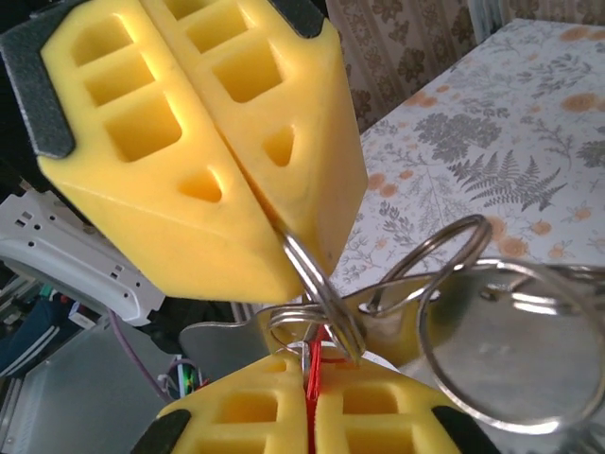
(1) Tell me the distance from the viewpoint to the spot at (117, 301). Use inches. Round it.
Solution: 17 inches
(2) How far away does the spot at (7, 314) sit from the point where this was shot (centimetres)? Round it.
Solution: 108 centimetres
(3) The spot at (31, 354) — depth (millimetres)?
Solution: 767 millimetres
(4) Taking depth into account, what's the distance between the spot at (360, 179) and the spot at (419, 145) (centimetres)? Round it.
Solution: 60 centimetres
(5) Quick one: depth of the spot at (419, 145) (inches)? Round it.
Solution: 25 inches
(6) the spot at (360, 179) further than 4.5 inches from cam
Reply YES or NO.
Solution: NO
